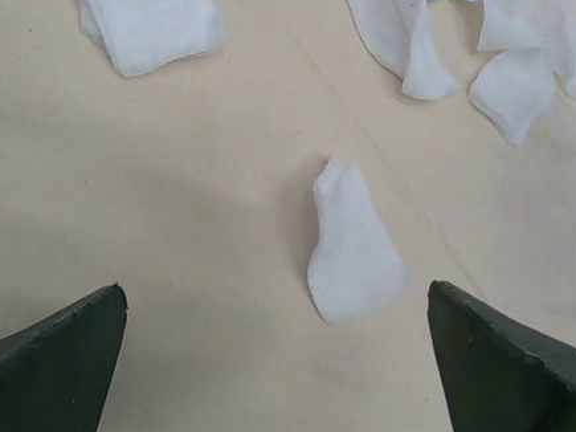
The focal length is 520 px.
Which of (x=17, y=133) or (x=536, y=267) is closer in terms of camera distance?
(x=17, y=133)

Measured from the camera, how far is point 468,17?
0.297 metres

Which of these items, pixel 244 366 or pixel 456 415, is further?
pixel 244 366

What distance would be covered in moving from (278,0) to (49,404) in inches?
7.80

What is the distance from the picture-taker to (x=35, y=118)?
0.185 m

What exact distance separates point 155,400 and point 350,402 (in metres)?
0.086

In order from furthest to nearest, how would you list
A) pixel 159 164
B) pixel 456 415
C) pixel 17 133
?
pixel 159 164, pixel 17 133, pixel 456 415

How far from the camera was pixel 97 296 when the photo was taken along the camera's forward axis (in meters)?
0.133

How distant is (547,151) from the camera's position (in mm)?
316

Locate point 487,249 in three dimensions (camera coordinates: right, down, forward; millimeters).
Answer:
(110, 19, 280)

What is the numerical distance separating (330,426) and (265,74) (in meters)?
0.156

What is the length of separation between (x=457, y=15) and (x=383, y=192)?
125mm

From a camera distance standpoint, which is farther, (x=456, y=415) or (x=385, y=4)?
(x=385, y=4)

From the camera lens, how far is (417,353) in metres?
0.249

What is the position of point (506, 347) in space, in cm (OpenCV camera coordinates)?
(4.0, 2.4, 9.4)

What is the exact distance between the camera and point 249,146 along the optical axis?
222 millimetres

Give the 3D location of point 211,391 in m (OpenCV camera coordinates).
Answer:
(-0.030, 0.068, 0.201)

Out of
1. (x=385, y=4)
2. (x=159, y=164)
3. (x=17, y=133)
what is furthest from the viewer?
(x=385, y=4)

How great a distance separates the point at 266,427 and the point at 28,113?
5.90 inches

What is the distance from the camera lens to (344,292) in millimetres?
230

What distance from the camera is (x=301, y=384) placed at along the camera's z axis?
8.63 inches

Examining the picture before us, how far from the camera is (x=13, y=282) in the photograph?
176mm
